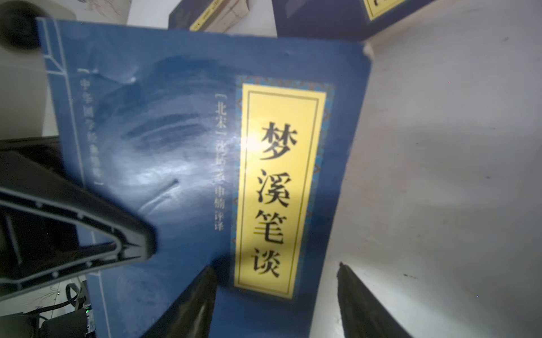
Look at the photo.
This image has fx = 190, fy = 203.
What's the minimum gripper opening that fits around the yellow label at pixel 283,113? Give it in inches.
1.2 inches.

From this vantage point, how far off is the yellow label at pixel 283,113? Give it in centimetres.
7.1 centimetres.

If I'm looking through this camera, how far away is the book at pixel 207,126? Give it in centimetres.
7.7 centimetres.

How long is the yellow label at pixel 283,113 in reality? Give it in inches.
3.5 inches.

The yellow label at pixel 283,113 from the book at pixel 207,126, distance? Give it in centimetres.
3.1 centimetres.

